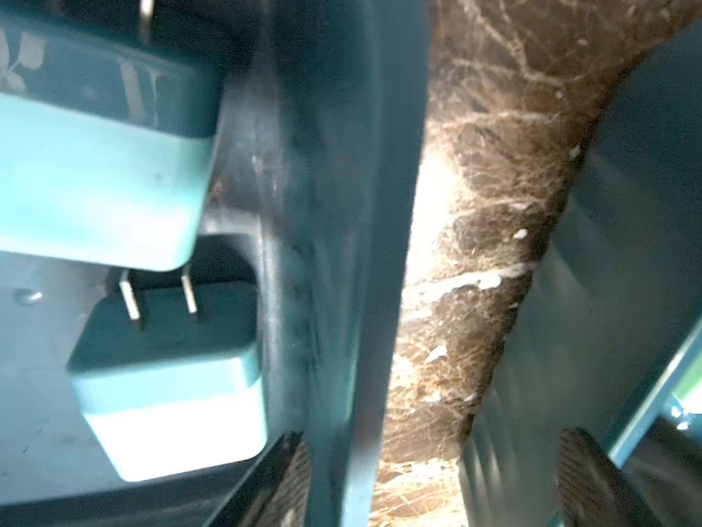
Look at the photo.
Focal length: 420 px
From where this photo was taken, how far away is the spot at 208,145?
Maybe 3.3 in.
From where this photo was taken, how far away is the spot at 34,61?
Maybe 2.8 in.
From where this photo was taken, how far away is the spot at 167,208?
Maybe 3.4 in.
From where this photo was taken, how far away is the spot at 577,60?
Maybe 4.0 in.
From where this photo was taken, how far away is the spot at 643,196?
Maybe 3.4 in.
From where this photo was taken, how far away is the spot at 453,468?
Maybe 8.6 in.
